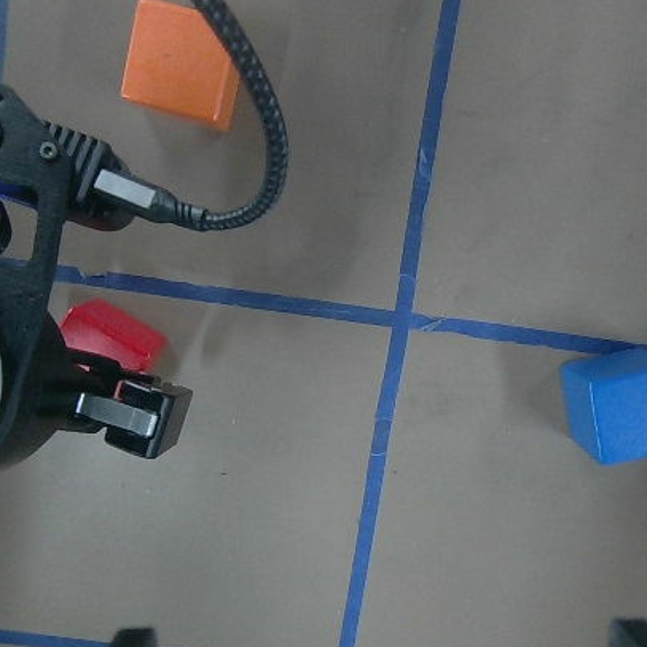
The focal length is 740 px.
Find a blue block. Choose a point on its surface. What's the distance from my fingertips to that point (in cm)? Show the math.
Where the fingertips would meet: pixel (378, 639), depth ≈ 16.0 cm
Blue block: pixel (623, 397), depth ≈ 39.9 cm
Forward = object depth − fingertip depth = 39.9 − 16.0 = 23.9 cm
Right of the fingertips ≈ 15.0 cm
Down from the fingertips ≈ -4.4 cm
Distance = √(forward² + right² + down²) = √(23.9² + 15.0² + (-4.4)²) = 28.6 cm
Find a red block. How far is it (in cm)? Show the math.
Location: (94, 325)
Opposite edges: (67, 314), (157, 358)
Size in pixels = √((157 − 67)² + (358 − 314)²) = 100 px
Actual size ≈ 5.2 cm
Depth = focal length × actual size ÷ size in pixels = 740 × 5.2 ÷ 100 = 38.5 cm
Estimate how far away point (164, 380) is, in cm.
44.5
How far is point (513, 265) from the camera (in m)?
0.434
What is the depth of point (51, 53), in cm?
40.6
